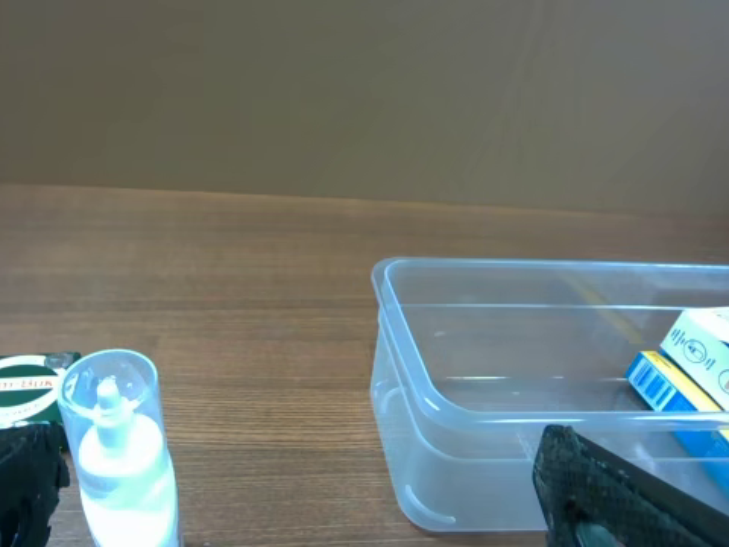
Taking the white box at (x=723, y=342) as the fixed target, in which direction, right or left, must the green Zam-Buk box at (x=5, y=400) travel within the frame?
right

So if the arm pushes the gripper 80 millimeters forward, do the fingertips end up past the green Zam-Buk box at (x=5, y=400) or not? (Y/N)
N

